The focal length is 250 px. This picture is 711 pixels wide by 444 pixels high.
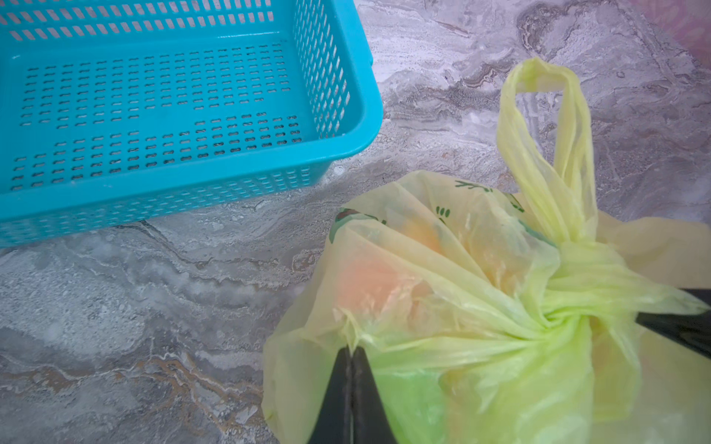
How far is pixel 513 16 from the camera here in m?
0.365

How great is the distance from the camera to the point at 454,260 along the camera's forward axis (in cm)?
11.3

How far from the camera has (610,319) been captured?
0.319 feet

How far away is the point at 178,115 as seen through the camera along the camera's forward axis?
0.253m

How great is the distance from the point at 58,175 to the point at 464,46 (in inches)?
18.26

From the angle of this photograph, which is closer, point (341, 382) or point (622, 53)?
point (341, 382)

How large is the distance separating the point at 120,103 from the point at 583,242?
38.6cm

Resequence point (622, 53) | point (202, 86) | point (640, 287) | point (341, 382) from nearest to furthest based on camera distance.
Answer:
point (341, 382), point (640, 287), point (202, 86), point (622, 53)

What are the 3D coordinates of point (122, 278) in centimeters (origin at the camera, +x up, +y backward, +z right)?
(-4.7, -20.6, -19.1)

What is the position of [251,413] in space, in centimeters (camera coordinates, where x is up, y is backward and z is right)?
(-13.8, -18.8, -7.7)

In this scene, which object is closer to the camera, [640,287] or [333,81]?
[640,287]

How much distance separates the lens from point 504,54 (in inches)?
13.30

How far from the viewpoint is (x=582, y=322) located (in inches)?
3.95

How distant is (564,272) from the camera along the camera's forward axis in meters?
0.106

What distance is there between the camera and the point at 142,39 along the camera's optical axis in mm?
269

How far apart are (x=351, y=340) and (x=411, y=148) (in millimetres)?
225

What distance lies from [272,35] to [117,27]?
15.5 centimetres
